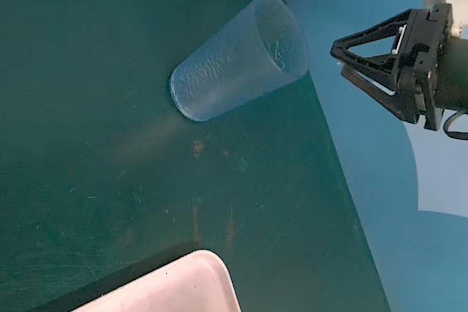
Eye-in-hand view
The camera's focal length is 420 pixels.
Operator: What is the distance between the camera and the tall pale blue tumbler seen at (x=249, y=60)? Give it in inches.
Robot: Approximately 15 inches.
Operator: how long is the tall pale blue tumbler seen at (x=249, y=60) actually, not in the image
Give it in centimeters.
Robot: Approximately 15 centimeters.
